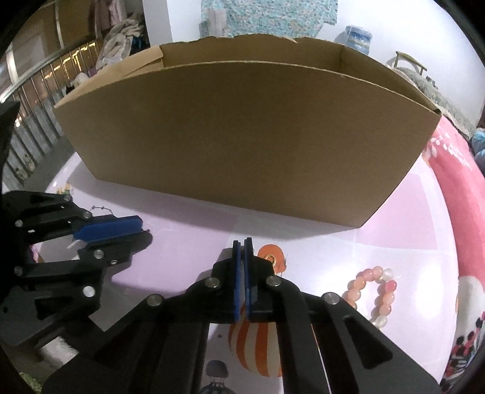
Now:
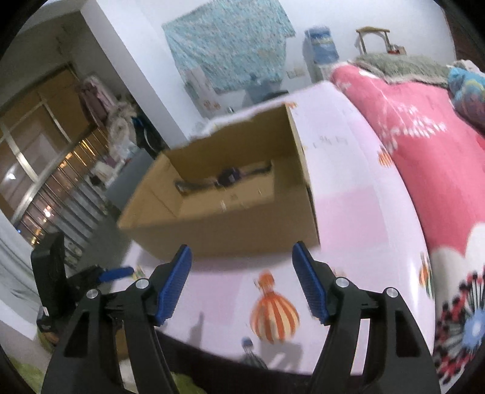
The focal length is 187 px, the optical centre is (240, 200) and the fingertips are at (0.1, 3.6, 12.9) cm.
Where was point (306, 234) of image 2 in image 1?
[362, 206]
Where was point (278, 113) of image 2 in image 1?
[328, 47]
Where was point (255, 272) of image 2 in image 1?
[253, 238]
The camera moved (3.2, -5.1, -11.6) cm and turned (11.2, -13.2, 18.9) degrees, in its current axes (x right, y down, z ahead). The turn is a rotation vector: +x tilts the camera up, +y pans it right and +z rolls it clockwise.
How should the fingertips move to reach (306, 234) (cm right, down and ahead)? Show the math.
Same point in image 1: (362, 206)
Lens distortion: too large to triangulate
Depth ≈ 19.3 cm
Right of the camera ≈ 7.2 cm
Down from the camera ≈ 3.7 cm
Offset = (right, down, depth) - fingertips = (7.2, 3.7, 19.3) - (0.1, 3.6, 12.9) = (7.1, 0.1, 6.4) cm
Between the fingers? no
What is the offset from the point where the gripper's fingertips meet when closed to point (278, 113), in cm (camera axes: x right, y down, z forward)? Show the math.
Same point in image 1: (328, 47)
Lens distortion: too large to triangulate
Depth ≈ 30.1 cm
Right of the camera ≈ 6.8 cm
Down from the camera ≈ -15.4 cm
Offset = (right, down, depth) - fingertips = (6.8, -15.4, 30.1) - (0.1, 3.6, 12.9) = (6.7, -19.0, 17.2) cm
Between the fingers? no
